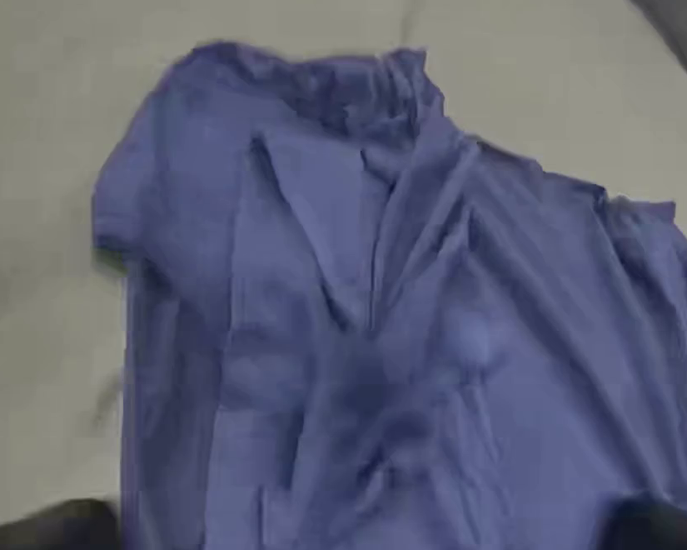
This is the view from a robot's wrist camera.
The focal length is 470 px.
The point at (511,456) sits 176mm from the camera.
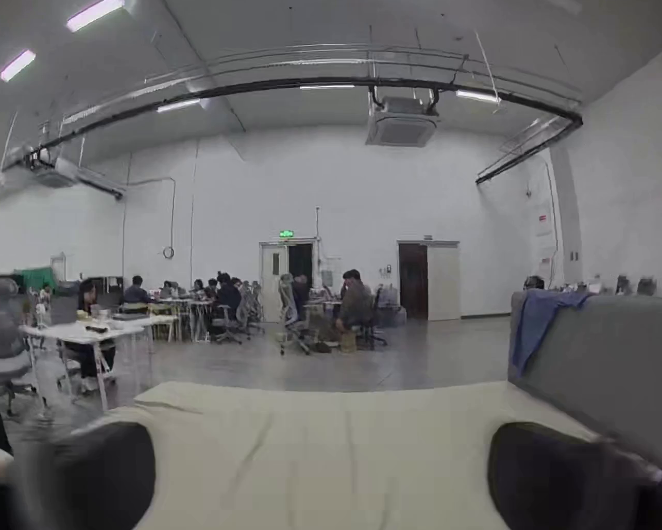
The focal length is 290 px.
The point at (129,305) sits 4591mm from the camera.
